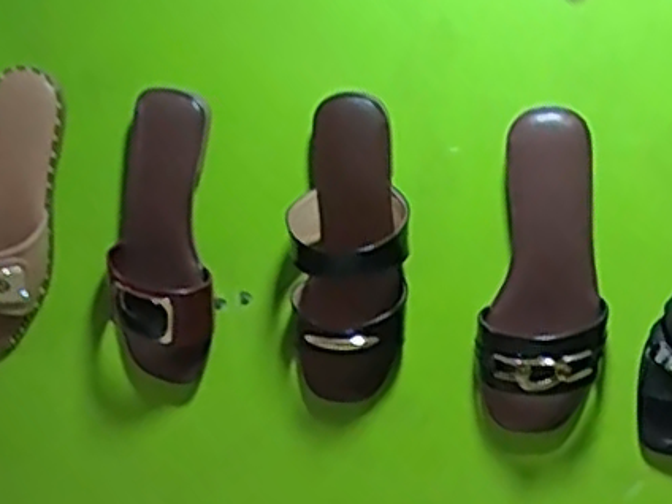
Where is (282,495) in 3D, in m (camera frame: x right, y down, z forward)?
(-0.046, 0.211, 0.798)

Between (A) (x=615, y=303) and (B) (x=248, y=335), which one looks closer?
(A) (x=615, y=303)

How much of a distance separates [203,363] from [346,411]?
12.3cm

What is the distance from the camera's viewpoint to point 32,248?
27.80 inches

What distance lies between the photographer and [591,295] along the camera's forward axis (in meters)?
0.66

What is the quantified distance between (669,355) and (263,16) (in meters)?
0.38

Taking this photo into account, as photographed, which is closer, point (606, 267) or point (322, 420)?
point (606, 267)

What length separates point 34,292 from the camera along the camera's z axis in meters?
0.74

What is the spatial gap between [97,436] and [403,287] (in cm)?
32.2

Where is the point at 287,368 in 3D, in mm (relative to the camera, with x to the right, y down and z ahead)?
(-39, 94, 748)

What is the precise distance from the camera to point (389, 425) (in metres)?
0.76

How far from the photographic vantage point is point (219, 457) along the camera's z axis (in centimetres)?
79.7

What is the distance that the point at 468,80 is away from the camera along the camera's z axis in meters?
0.66

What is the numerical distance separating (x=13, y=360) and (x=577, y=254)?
0.47 m

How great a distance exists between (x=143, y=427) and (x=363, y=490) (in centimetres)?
19.7

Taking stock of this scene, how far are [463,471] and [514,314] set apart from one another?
0.17 meters

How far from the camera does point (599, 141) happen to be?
25.33 inches

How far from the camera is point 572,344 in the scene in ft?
2.15

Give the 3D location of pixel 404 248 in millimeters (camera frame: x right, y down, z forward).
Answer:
(50, -3, 669)

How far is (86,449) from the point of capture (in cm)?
82.5

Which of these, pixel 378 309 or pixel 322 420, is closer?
pixel 378 309
